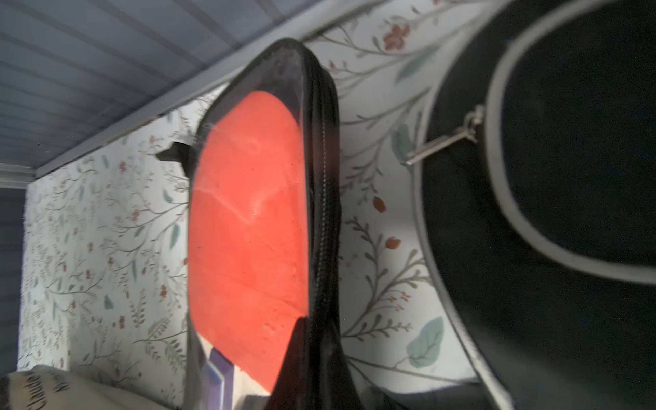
Query: Let me know the depth of the spot at x=70, y=236. Roughly is fine. Reply in plain English.
Result: The spot at x=70, y=236 sits about 40 cm away.
Query: In three-dimensional space, how far apart are the spot at x=109, y=302 and the spot at x=70, y=236? Roughly is fine. Reply in plain English.
Result: About 18 cm apart.
Query: Distance of the spot at x=109, y=302 from the lens? Roughly is fine. Reply in plain English.
Result: 31 cm, roughly.
Query: What's the range from the camera to the spot at x=519, y=251? Roughly is fine. Reply in plain English.
Result: 8 cm, roughly.
